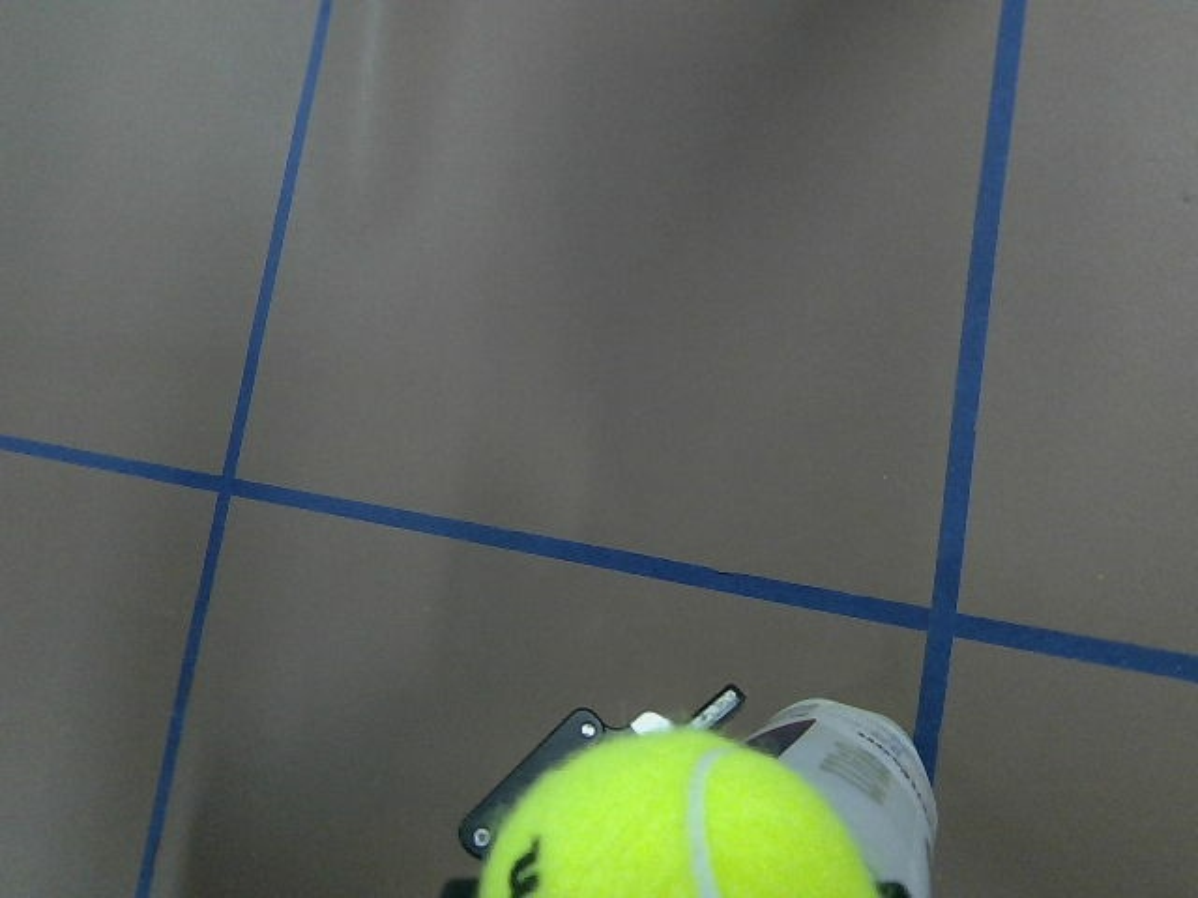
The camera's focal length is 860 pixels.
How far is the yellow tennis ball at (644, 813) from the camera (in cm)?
15.0
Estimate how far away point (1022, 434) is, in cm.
36.0
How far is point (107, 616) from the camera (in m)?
0.539
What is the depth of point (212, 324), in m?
0.539
